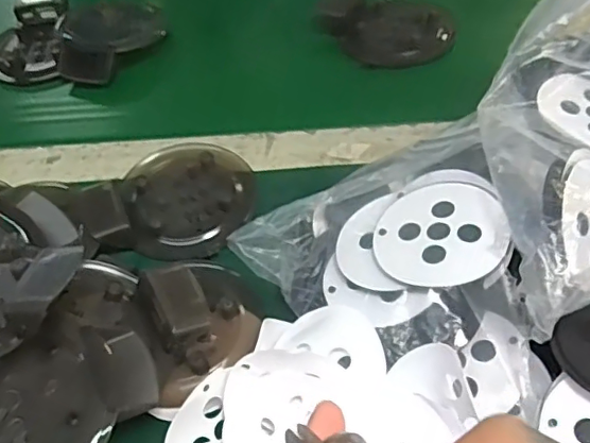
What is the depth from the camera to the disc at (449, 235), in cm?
27.9
